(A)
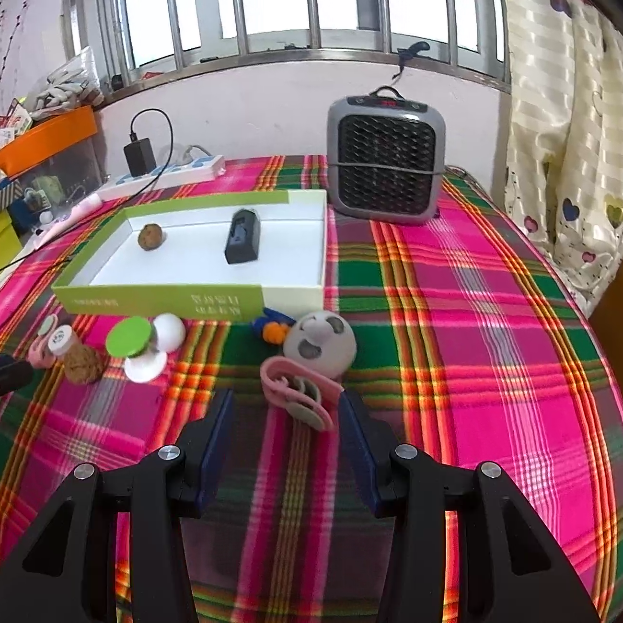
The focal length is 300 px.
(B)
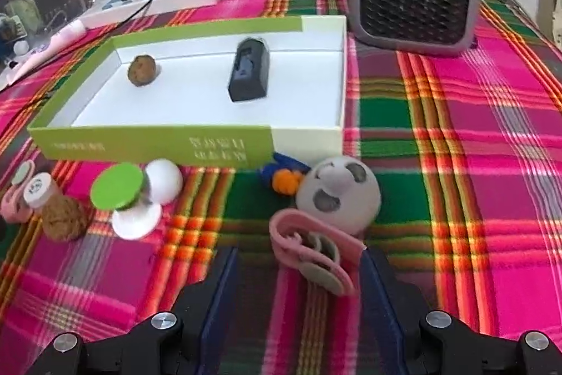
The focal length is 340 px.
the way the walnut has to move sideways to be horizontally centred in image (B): right.
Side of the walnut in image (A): left.
